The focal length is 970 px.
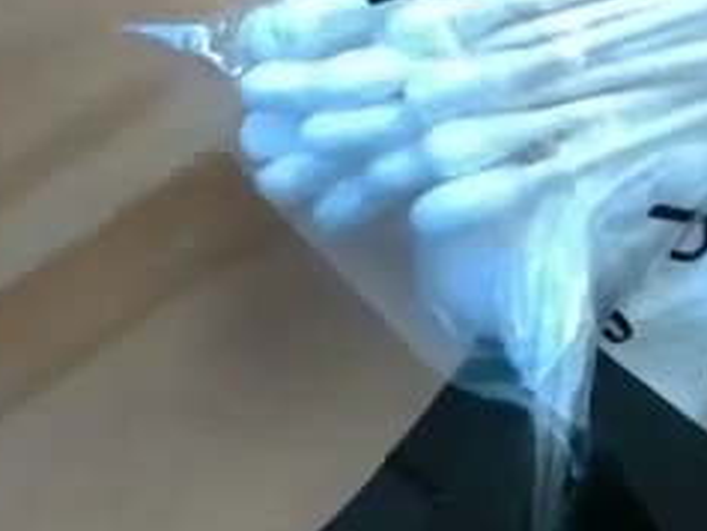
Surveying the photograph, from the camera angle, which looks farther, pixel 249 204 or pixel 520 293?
pixel 249 204

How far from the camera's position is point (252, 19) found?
0.096 metres

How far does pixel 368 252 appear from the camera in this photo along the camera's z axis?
96 millimetres

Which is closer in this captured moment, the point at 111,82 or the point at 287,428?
the point at 111,82

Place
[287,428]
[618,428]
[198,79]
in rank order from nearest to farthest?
[618,428] → [198,79] → [287,428]

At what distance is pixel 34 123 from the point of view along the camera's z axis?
94mm

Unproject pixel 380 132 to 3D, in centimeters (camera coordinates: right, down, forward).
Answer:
(0.3, -1.2, 9.0)

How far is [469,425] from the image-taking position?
7.9cm

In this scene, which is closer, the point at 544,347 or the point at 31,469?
the point at 544,347

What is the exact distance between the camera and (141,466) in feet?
0.377

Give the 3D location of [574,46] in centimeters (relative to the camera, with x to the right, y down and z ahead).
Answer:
(2.1, -2.1, 9.0)

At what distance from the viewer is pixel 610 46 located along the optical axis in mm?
91

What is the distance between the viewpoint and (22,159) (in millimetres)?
95

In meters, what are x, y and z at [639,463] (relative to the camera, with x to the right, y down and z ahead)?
(0.022, 0.015, 0.071)

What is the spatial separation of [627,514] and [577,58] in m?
0.044

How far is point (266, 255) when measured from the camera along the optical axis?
114 millimetres

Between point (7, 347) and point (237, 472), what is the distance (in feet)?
0.115

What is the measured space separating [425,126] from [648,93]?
2.3 centimetres

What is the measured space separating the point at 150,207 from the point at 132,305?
1.1cm

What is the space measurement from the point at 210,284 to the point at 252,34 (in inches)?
1.18

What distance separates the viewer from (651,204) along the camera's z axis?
0.095 metres

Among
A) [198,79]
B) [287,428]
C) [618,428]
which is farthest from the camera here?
[287,428]

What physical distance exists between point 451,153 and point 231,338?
40 millimetres
